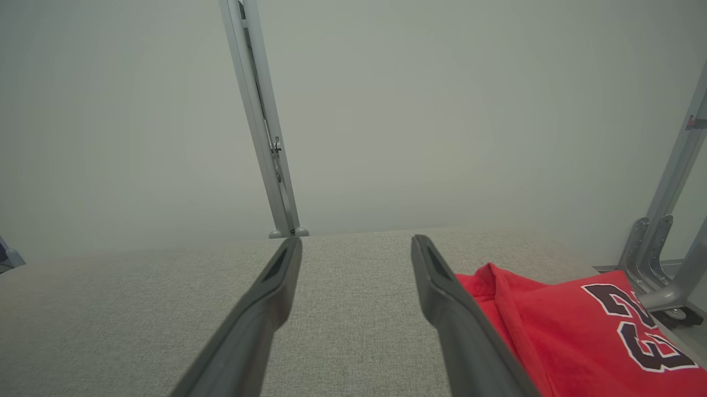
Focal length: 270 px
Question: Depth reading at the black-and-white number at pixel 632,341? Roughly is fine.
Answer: ~9 in.

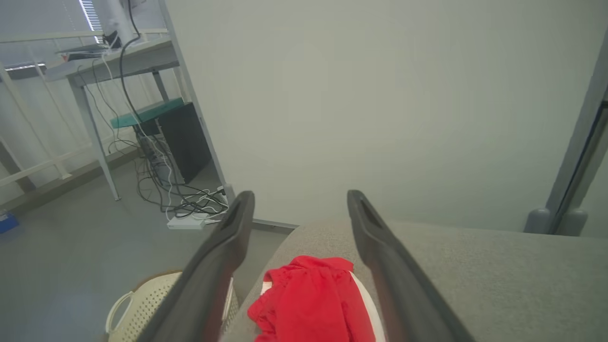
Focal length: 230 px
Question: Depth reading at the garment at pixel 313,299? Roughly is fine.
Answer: ~8 in.

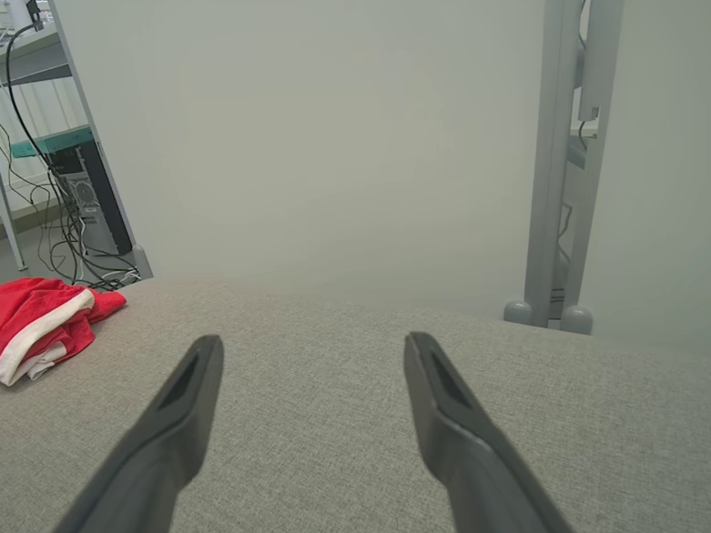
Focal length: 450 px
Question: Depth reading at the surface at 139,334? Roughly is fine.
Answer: ~18 in.

